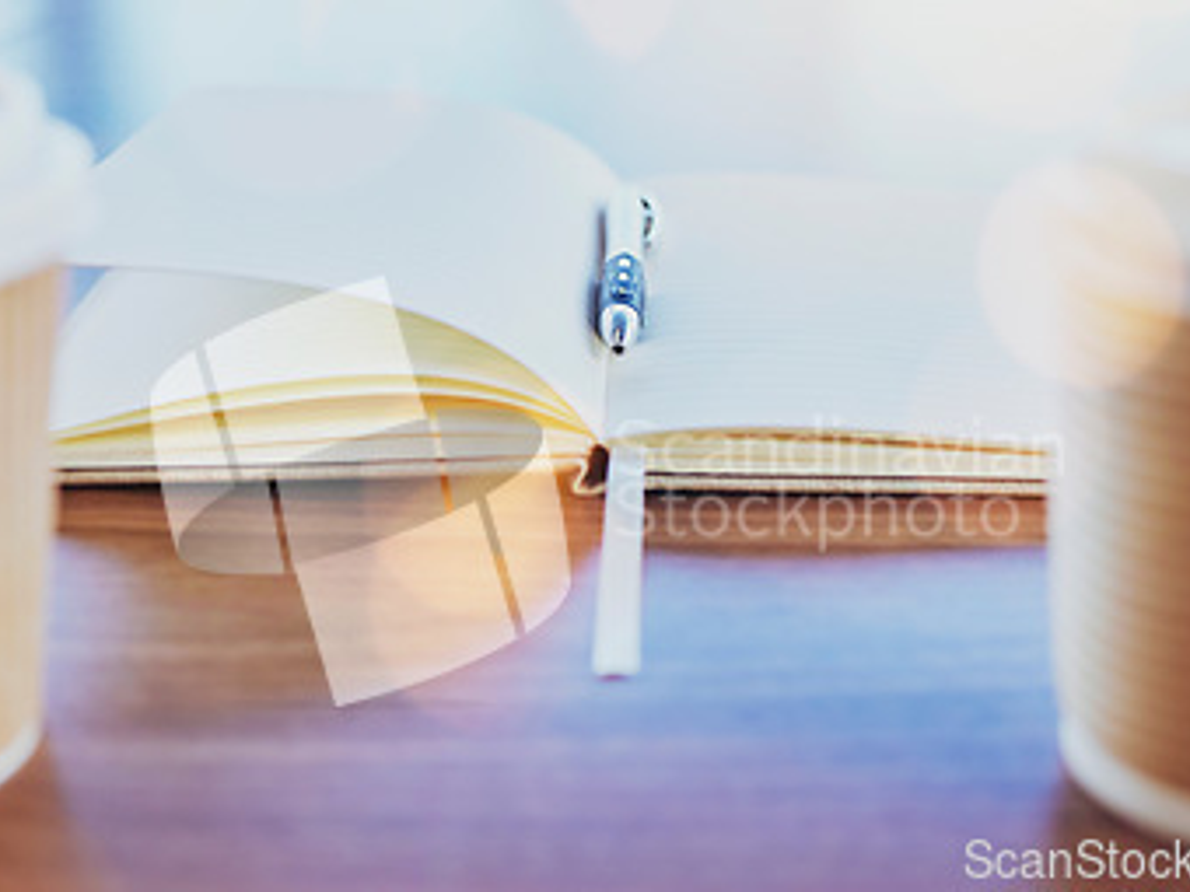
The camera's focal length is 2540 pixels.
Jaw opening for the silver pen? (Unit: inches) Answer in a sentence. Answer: It's about 0.4 inches across.
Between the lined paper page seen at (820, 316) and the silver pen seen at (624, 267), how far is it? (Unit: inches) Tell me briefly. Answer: Close to 2.2 inches.
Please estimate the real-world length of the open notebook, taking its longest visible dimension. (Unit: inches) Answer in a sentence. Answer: It's 9.8 inches long.
